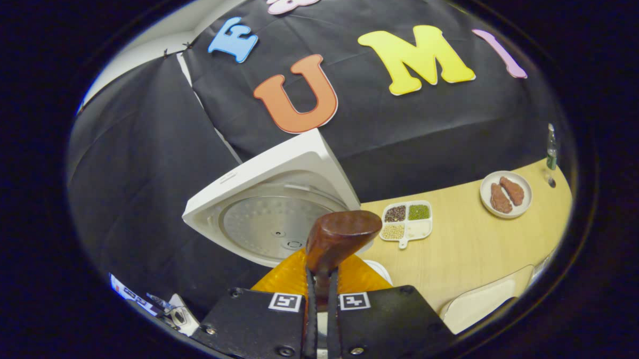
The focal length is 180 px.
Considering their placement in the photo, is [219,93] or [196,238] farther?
[196,238]

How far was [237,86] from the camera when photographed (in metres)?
0.514

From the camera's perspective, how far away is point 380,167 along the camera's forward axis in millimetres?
620

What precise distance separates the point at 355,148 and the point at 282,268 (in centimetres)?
57.7

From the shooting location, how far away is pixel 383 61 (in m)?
0.425

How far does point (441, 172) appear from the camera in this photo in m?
0.536

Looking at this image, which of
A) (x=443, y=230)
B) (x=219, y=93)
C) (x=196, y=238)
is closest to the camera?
(x=443, y=230)

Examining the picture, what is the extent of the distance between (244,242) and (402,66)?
700mm

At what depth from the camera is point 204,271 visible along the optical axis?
701 millimetres

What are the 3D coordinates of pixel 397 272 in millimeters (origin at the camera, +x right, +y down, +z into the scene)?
(194, 263, 336)

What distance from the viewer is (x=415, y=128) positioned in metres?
0.504

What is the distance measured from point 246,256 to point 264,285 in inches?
7.57

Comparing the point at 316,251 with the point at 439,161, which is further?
the point at 439,161

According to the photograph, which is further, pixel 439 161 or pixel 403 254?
pixel 439 161

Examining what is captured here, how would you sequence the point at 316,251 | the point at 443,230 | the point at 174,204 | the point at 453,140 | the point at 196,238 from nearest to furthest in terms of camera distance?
the point at 316,251 → the point at 443,230 → the point at 453,140 → the point at 174,204 → the point at 196,238

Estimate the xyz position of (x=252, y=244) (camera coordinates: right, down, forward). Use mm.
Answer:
(-98, 108, 222)

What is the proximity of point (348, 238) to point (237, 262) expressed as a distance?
1.072 meters

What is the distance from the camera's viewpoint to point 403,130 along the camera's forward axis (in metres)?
0.527

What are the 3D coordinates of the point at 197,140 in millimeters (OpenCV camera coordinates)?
(-525, -192, 582)

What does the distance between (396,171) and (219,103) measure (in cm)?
76.3

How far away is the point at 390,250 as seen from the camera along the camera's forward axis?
1.345ft

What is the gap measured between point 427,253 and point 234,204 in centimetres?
44.5

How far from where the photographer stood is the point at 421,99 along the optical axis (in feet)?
1.473
